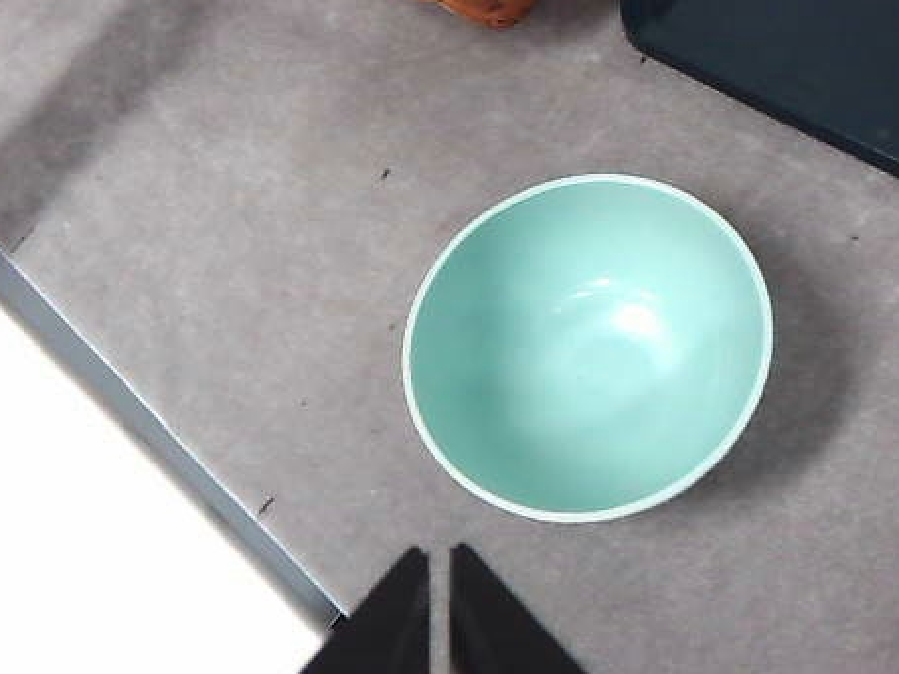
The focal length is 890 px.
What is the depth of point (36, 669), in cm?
38.4
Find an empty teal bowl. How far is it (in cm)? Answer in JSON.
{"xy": [589, 342], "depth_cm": 34.3}
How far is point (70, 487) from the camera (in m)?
0.41
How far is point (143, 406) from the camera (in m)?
0.41
